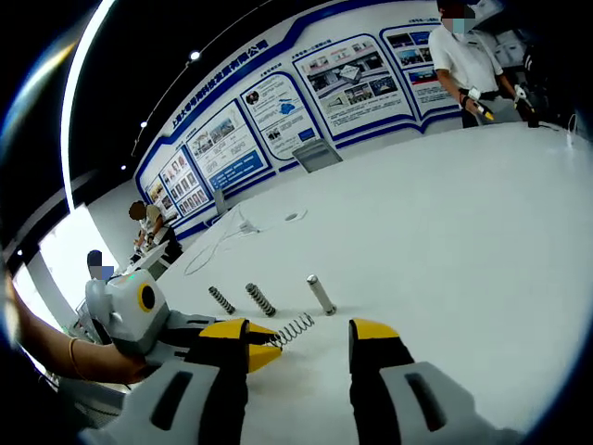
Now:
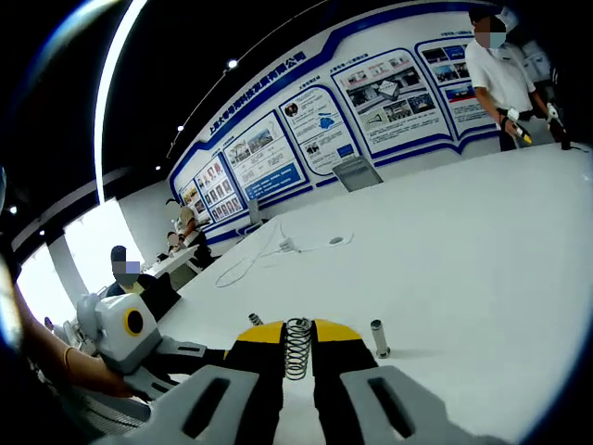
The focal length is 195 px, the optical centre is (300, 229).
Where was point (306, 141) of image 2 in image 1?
[267, 127]
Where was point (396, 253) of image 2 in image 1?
[344, 222]
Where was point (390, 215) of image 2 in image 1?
[343, 190]
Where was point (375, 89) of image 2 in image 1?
[336, 74]
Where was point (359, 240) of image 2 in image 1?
[313, 215]
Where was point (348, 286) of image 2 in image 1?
[299, 255]
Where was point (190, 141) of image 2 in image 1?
[153, 136]
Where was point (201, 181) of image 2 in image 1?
[166, 176]
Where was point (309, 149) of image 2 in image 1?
[270, 135]
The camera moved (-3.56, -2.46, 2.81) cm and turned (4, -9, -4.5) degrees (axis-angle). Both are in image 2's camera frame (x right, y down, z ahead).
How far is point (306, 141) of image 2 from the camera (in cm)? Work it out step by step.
Same point in image 1: (267, 127)
Lens distortion: too large to triangulate
Estimated depth ≈ 219.2 cm
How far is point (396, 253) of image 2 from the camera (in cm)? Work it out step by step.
Same point in image 1: (344, 222)
Lens distortion: too large to triangulate
Estimated depth ≈ 35.3 cm
